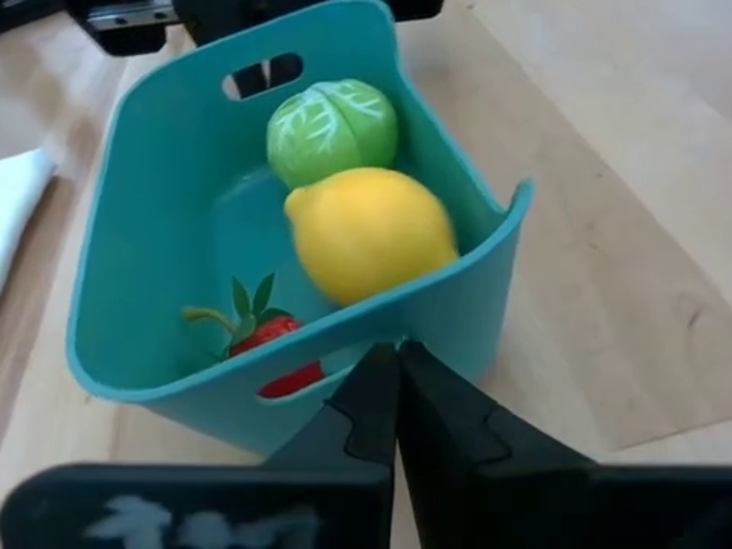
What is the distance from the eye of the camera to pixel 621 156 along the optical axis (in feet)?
0.624

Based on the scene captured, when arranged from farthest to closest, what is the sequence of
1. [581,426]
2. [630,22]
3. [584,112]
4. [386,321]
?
[630,22] > [584,112] > [581,426] > [386,321]

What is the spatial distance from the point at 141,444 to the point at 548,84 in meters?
0.225

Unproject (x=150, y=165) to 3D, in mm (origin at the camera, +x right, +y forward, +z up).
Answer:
(-79, 177, 40)

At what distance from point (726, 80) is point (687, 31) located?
1.74 inches

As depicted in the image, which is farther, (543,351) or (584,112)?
(584,112)

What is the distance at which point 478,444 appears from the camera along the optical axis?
62 millimetres

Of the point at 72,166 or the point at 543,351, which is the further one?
the point at 72,166

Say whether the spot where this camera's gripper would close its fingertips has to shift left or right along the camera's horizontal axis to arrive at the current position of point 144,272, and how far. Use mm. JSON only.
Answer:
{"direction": "left", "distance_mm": 77}

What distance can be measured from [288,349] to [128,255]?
0.079m

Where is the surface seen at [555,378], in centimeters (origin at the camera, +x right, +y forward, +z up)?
(5.3, 14.0, -2.9)

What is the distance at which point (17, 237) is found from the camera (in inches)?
9.16

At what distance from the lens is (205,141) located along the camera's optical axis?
202mm

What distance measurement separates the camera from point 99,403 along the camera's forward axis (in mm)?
173

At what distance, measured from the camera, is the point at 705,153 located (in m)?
0.181

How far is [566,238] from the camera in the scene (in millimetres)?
171

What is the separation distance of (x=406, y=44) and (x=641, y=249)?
193 mm

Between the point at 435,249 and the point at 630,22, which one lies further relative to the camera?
the point at 630,22

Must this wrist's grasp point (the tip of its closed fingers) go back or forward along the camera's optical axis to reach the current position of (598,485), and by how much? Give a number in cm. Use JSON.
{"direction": "back", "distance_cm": 7.4}

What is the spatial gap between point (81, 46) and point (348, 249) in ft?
1.319

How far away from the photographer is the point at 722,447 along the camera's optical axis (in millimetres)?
120

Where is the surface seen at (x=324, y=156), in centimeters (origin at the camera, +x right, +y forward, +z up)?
(-1.5, 17.2, 4.1)

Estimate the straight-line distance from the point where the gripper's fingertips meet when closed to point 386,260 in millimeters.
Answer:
36

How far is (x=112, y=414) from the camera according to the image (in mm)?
168

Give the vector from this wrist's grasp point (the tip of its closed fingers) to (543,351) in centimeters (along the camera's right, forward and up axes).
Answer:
(4.5, 3.7, -0.4)

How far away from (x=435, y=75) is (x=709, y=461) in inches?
8.26

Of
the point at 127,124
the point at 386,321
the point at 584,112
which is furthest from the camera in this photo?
the point at 584,112
